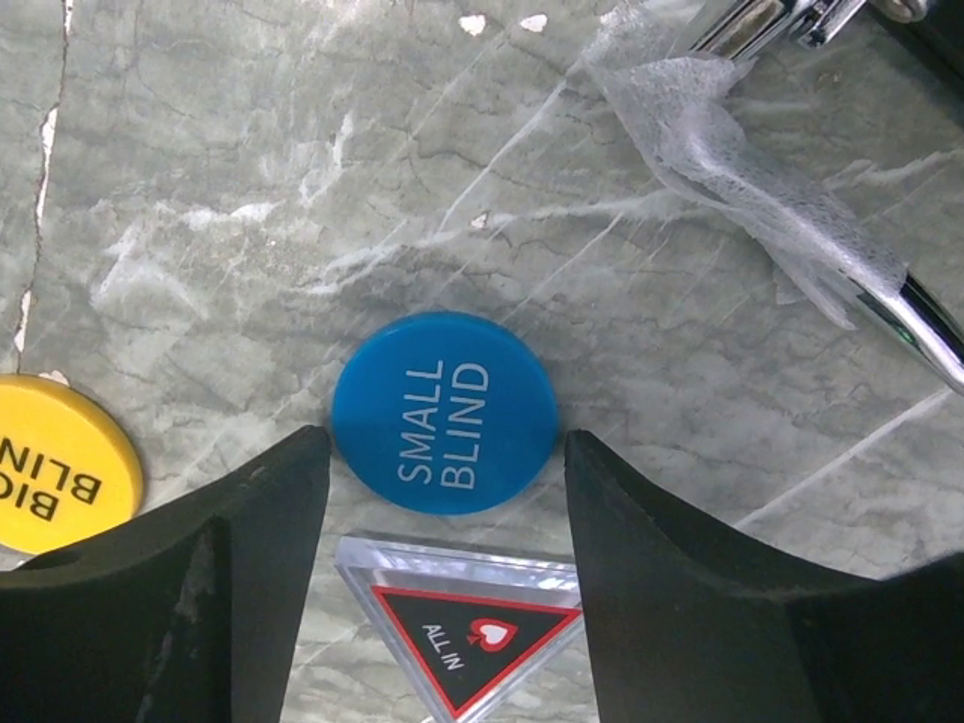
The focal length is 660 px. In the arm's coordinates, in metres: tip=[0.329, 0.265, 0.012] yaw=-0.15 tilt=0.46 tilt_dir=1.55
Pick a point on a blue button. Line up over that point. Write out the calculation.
Blue button: at (445, 407)
Spot straight below the gripper: (443, 440)
Offset right in the picture: about 0.002 m
Offset up in the picture: about 0.009 m
Picture right, in the arm's axes = (cos(yaw), sin(yaw)) = (cos(-0.15), sin(-0.15)) = (0.989, -0.149)
Picture up, in the arm's axes = (-sin(yaw), cos(yaw)) = (0.149, 0.989)
Move = offset right * picture right + offset up * picture up = 0.002 * (0.989, -0.149) + 0.009 * (0.149, 0.989) = (0.003, 0.009) m
Target = tip + move = (0.329, 0.265) + (0.003, 0.009) = (0.332, 0.274) m
Distance to move = sqrt(0.003^2 + 0.009^2) = 0.009 m
Lined up before moving (within 0.02 m)? 0.009 < 0.02, so yes
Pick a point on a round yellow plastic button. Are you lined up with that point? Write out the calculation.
Round yellow plastic button: at (32, 467)
Spot straight below the gripper: (443, 440)
Offset right in the picture: about -0.098 m
Offset up in the picture: about -0.009 m
Picture right, in the arm's axes = (cos(yaw), sin(yaw)) = (cos(-0.15), sin(-0.15)) = (0.989, -0.149)
Picture up, in the arm's axes = (-sin(yaw), cos(yaw)) = (0.149, 0.989)
Move = offset right * picture right + offset up * picture up = -0.098 * (0.989, -0.149) + (-0.009) * (0.149, 0.989) = (-0.098, 0.006) m
Target = tip + move = (0.329, 0.265) + (-0.098, 0.006) = (0.231, 0.271) m
Distance to move = sqrt((-0.098)^2 + 0.006^2) = 0.098 m
Lined up (within 0.02 m)? 0.098 >= 0.02, so no
